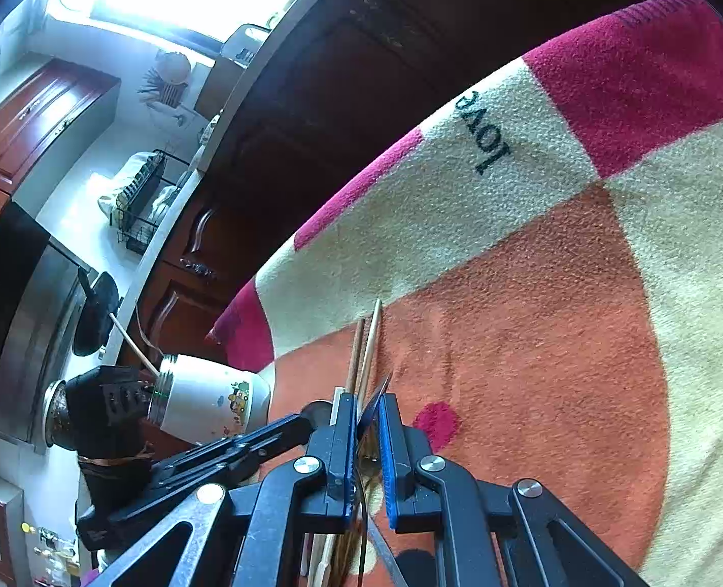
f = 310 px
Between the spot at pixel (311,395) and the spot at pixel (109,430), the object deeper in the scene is the spot at pixel (311,395).
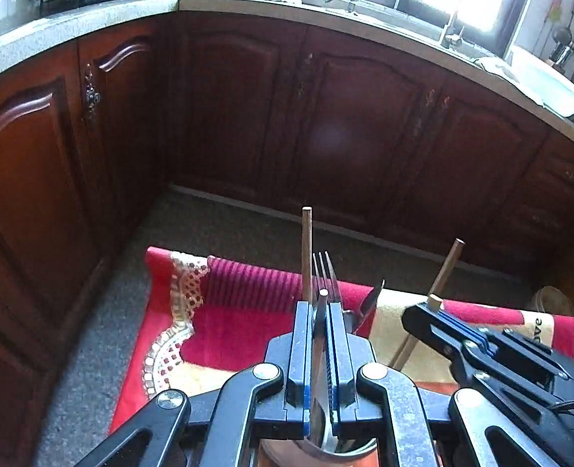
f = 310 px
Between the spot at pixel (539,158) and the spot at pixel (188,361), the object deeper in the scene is the spot at pixel (539,158).
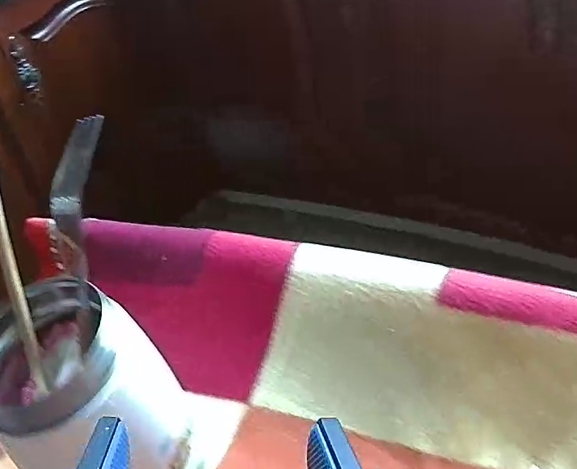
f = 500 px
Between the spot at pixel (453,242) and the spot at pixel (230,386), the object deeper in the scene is the spot at pixel (453,242).
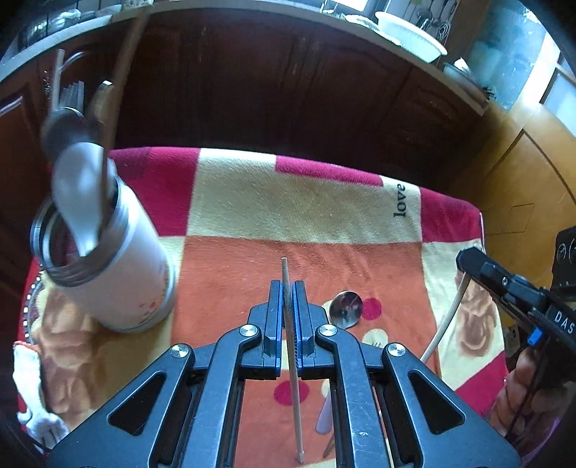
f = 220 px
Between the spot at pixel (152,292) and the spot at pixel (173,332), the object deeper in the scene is the spot at pixel (173,332).
